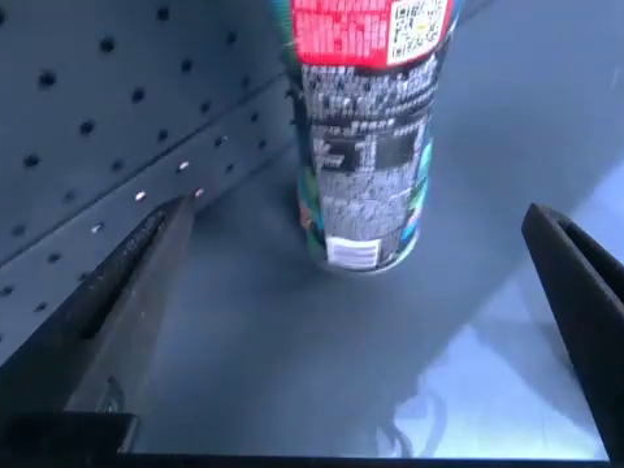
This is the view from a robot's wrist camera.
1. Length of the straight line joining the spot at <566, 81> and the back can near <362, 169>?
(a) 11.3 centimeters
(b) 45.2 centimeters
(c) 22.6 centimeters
(c)
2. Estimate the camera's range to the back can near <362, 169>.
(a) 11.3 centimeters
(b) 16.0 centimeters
(b)
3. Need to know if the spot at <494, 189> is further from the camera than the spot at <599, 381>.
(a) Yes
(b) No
(a)
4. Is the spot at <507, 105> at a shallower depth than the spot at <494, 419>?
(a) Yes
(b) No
(b)
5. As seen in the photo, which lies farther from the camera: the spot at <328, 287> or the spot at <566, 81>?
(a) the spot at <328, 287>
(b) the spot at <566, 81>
(b)
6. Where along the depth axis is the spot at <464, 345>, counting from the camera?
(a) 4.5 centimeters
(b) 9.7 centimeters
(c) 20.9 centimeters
(c)
